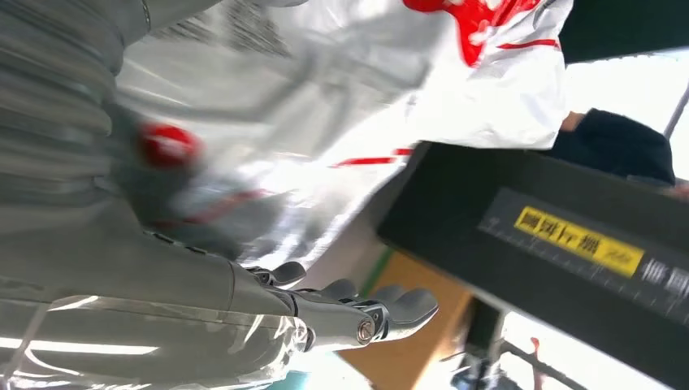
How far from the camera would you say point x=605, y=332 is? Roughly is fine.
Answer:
~28 centimetres
